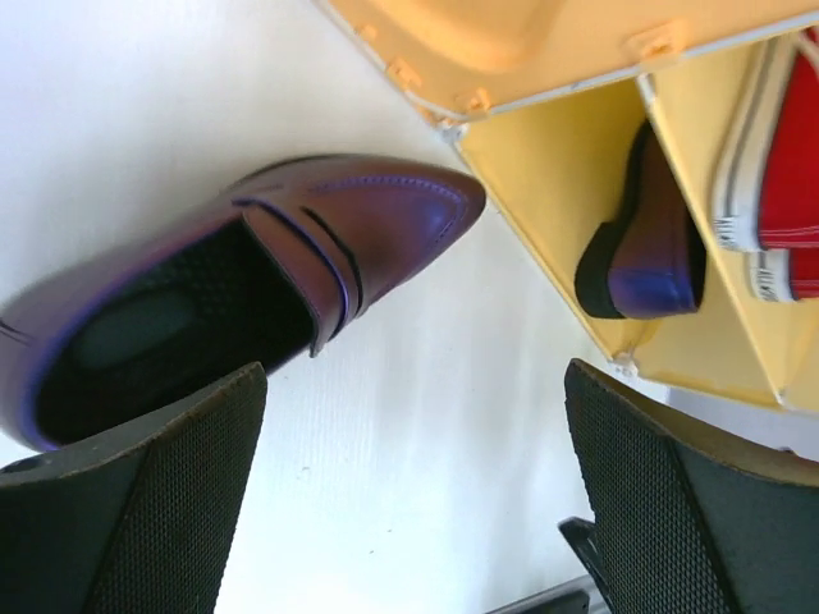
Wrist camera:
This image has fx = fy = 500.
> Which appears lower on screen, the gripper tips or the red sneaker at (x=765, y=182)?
the gripper tips
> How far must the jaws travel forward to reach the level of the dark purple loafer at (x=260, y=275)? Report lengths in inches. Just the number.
4.1
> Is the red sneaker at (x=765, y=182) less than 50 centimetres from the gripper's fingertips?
yes
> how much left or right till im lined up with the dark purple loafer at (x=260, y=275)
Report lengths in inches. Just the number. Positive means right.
-3.2
